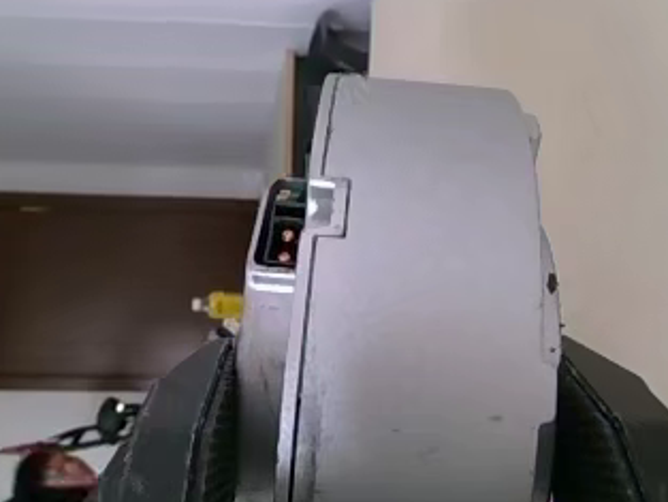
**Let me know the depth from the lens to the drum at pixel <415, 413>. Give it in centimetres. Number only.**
8.0

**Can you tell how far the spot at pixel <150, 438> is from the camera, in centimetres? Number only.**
7.5

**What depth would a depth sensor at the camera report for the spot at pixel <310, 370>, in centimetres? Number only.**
8.1

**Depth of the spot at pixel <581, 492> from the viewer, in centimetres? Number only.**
8.3

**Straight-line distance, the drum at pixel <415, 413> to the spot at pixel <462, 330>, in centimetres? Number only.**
0.9

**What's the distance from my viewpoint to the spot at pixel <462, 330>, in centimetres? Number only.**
8.2

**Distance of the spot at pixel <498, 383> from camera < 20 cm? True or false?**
true

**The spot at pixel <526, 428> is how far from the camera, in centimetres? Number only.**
8.0

